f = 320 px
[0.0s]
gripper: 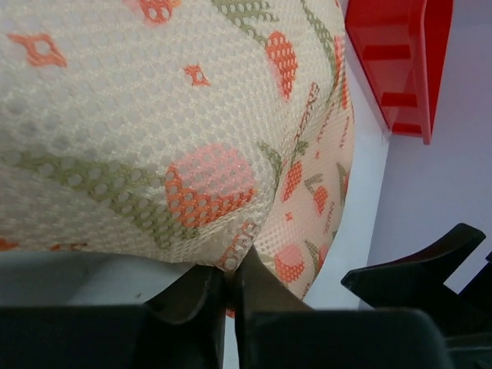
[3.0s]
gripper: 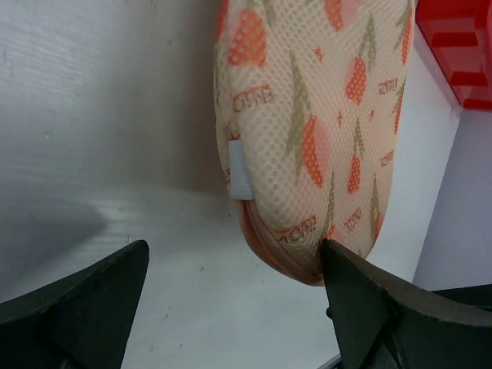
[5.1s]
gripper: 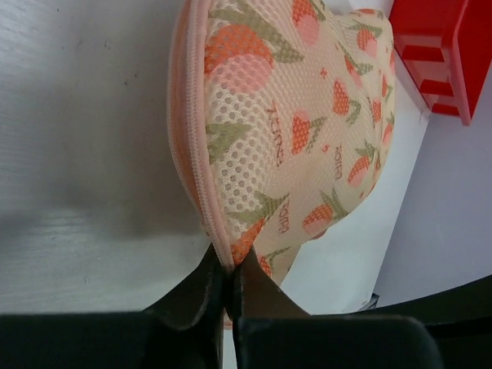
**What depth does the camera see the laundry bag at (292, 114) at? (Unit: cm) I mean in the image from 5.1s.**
12.9 centimetres

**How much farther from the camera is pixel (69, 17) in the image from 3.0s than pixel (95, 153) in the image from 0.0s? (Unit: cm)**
6.2 centimetres

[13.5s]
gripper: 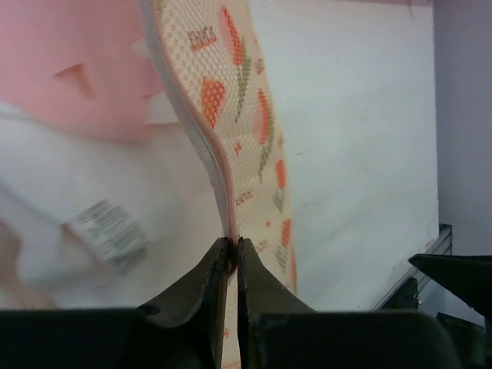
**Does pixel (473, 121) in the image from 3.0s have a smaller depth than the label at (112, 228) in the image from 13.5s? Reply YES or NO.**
NO

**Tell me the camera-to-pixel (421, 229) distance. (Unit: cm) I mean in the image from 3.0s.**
63.9 centimetres

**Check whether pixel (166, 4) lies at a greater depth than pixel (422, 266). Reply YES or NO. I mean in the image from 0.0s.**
NO

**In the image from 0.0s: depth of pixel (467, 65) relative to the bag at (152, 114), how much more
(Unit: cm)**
60.6 centimetres

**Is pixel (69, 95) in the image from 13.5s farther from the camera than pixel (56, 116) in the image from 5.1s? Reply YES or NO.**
YES

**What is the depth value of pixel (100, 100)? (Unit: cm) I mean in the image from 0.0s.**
6.4 centimetres

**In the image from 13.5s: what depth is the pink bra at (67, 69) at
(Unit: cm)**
19.2 centimetres

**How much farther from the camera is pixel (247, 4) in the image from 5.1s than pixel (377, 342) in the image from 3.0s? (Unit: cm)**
2.8 centimetres

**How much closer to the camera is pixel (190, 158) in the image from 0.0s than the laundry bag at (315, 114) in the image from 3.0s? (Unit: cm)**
5.5 centimetres

